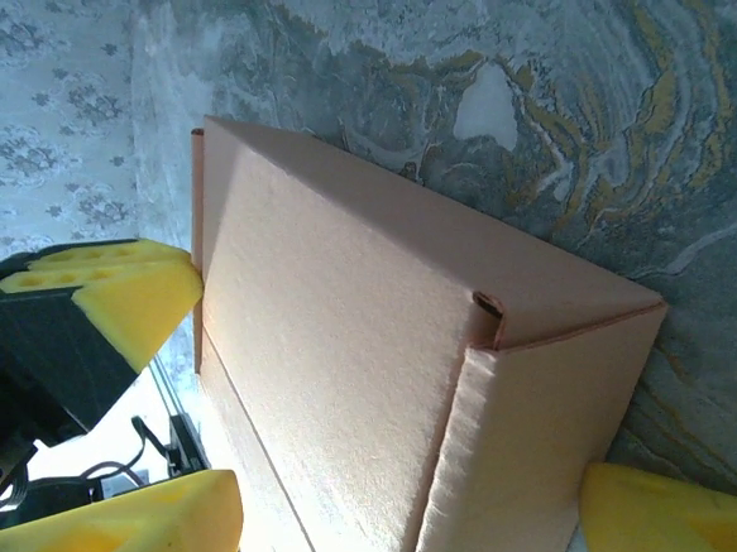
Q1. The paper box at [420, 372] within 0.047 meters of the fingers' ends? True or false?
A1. true

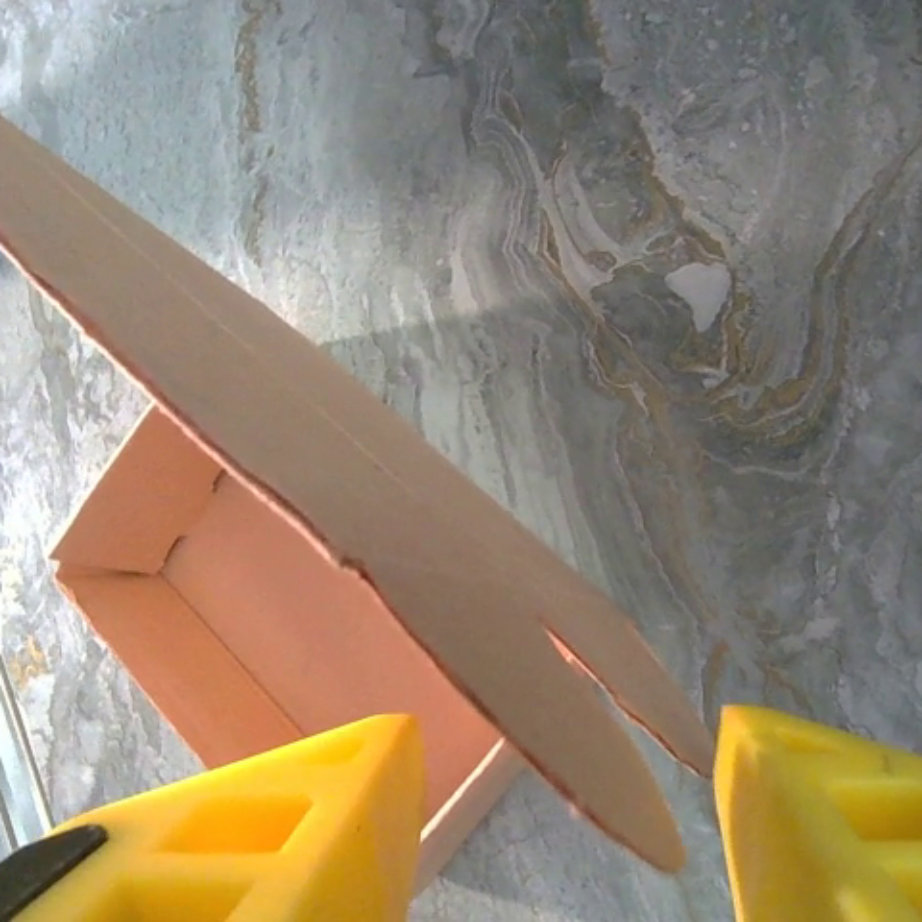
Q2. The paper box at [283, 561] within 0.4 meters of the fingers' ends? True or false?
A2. true

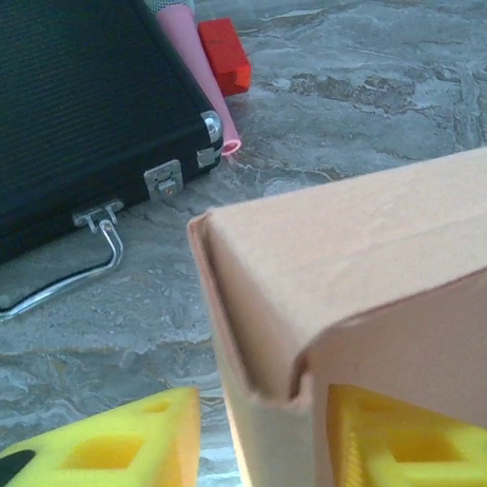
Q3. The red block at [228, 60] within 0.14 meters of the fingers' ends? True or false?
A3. false

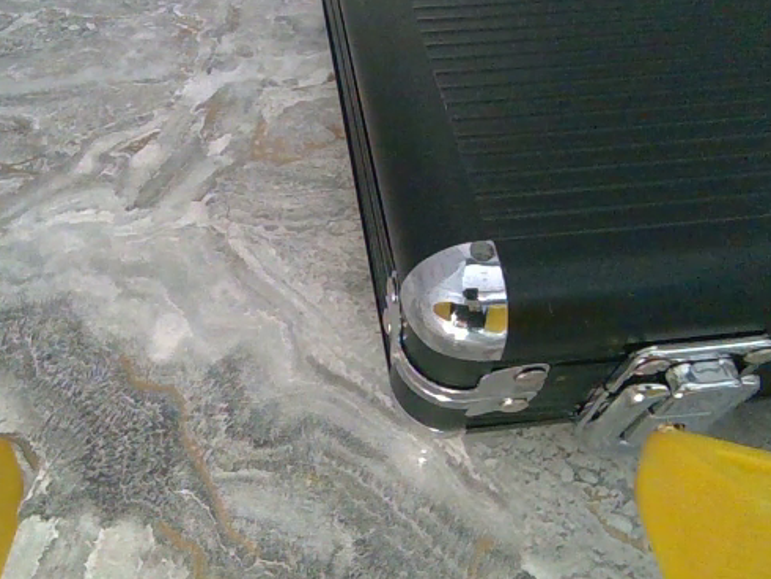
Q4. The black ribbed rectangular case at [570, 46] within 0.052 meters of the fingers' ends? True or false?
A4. false

